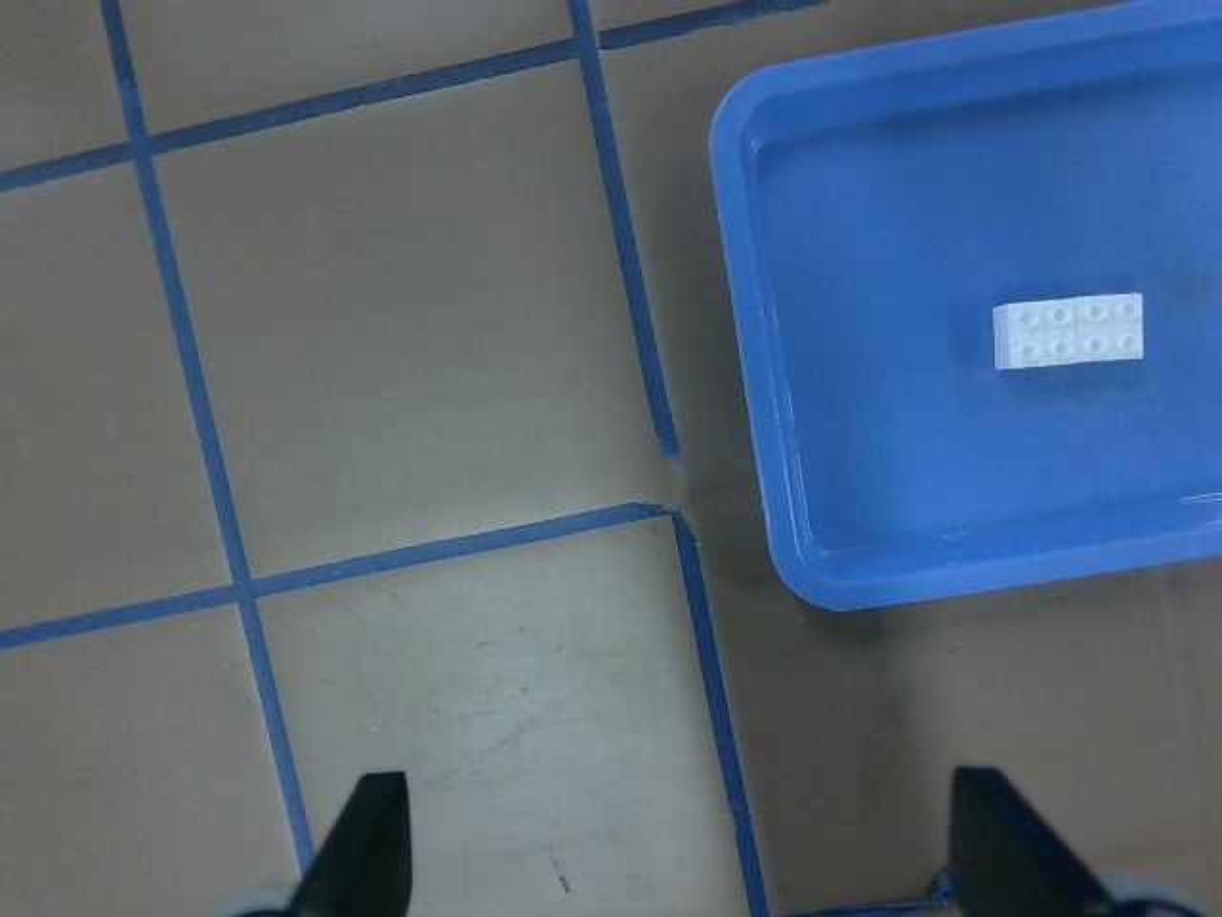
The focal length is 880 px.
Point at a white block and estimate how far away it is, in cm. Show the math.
Position in the image: (1079, 329)
Edge pixels: (995, 337), (1141, 324)
Size in pixels = sqrt((1141 - 995)^2 + (337 - 324)^2) = 147 px
Actual size ≈ 6.9 cm
Distance from the camera = focal length * actual size / size in pixels = 880 * 6.9 / 147 = 41.3 cm
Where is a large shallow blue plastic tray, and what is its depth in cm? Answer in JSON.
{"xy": [913, 186], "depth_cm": 44.8}
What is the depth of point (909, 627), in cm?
46.7
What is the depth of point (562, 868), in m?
0.484
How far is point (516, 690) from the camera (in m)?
0.477
